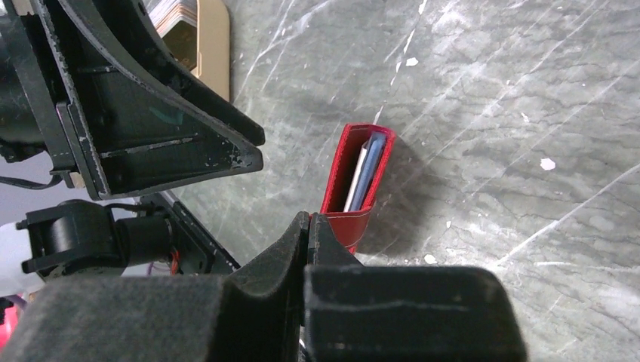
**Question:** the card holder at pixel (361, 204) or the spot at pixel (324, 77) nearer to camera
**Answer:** card holder at pixel (361, 204)

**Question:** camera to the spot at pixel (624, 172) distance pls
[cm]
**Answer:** 17

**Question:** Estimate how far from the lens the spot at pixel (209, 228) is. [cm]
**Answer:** 40

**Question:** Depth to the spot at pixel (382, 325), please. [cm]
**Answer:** 3

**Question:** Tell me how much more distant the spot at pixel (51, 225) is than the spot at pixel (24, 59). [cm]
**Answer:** 19

